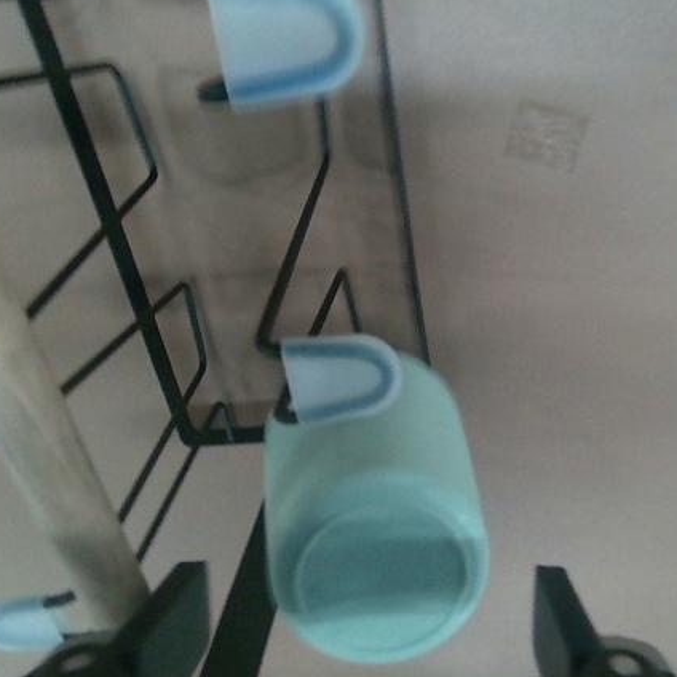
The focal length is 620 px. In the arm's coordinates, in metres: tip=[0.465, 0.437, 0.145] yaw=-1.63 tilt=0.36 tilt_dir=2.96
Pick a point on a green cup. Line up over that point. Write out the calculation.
Green cup: at (374, 526)
Going straight down, the gripper lands at: (382, 535)
Error right in the picture ≈ -0.002 m
Error up in the picture ≈ 0.003 m
Picture right, in the arm's axes = (cos(yaw), sin(yaw)) = (cos(-1.63), sin(-1.63)) = (-0.059, -0.998)
Picture up, in the arm's axes = (-sin(yaw), cos(yaw)) = (0.998, -0.059)
Move = error right × picture right + error up × picture up = -0.002 × (-0.059, -0.998) + 0.003 × (0.998, -0.059) = (0.003, 0.002) m
New position = tip + move = (0.465, 0.437) + (0.003, 0.002) = (0.468, 0.439) m
Distance to move = √(0.003² + 0.002²) = 0.004 m
Lined up to begin with (within 0.02 m)? 0.004 < 0.02, so yes
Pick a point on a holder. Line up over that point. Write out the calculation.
Holder: at (144, 316)
Going straight down, the gripper lands at: (382, 535)
Error right in the picture ≈ -0.121 m
Error up in the picture ≈ 0.016 m
Picture right, in the arm's axes = (cos(yaw), sin(yaw)) = (cos(-1.63), sin(-1.63)) = (-0.059, -0.998)
Picture up, in the arm's axes = (-sin(yaw), cos(yaw)) = (0.998, -0.059)
Move = error right × picture right + error up × picture up = -0.121 × (-0.059, -0.998) + 0.016 × (0.998, -0.059) = (0.023, 0.120) m
New position = tip + move = (0.465, 0.437) + (0.023, 0.120) = (0.488, 0.557) m
Distance to move = √(0.023² + 0.120²) = 0.122 m
Lined up to begin with (within 0.02 m)? 0.122 ≥ 0.02, so no
